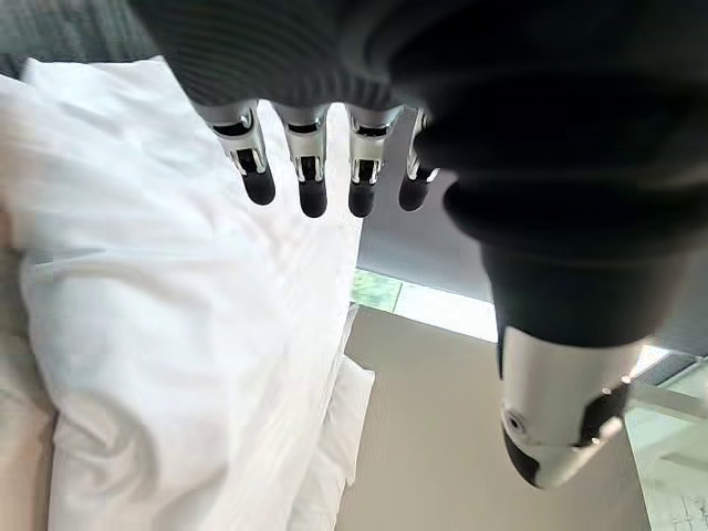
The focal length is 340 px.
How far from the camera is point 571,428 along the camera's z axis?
0.233ft

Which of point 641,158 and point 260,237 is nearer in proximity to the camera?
point 641,158

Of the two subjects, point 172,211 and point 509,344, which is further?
point 172,211

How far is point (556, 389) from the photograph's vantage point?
6.8 centimetres

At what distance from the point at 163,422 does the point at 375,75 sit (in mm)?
239

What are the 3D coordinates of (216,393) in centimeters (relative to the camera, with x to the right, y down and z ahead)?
(-10.6, 7.9, 25.3)

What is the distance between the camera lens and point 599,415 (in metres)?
0.07

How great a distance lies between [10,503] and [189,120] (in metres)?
0.34

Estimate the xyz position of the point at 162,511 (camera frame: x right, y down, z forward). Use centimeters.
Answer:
(-13.4, 15.2, 23.2)

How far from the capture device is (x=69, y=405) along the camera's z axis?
0.641 ft

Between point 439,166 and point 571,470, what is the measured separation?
0.08 m

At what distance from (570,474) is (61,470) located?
0.863 ft

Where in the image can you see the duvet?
(145,333)

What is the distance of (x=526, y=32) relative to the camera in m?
0.04

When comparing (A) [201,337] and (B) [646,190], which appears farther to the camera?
(A) [201,337]

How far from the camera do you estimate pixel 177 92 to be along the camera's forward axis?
0.37m

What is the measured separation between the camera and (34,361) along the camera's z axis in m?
0.20

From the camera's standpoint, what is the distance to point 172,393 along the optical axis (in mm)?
230
